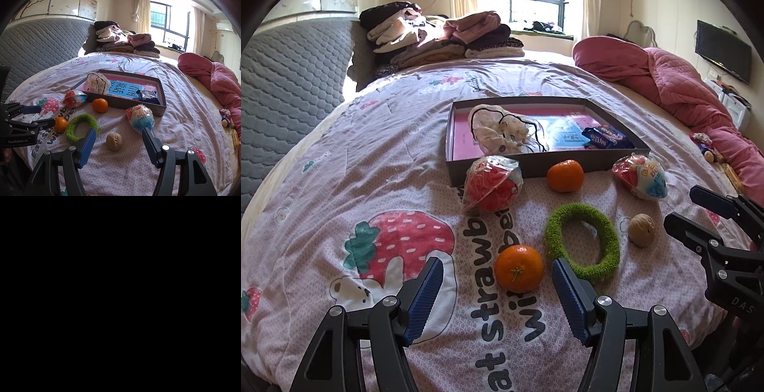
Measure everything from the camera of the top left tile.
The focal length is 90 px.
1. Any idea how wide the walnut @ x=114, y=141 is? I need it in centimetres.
~3.2 cm
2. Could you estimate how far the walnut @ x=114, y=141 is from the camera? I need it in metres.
~0.155 m
